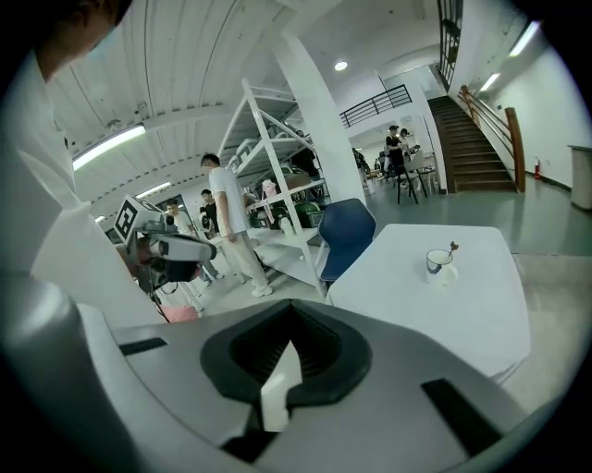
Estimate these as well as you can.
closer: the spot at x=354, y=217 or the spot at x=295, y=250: spot at x=354, y=217
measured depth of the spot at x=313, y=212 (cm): 134
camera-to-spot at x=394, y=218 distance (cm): 173
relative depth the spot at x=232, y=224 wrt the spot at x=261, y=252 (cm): -114
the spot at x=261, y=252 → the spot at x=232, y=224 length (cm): 123
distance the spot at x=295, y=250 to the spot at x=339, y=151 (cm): 150
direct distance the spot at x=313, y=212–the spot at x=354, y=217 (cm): 42
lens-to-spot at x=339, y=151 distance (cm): 108
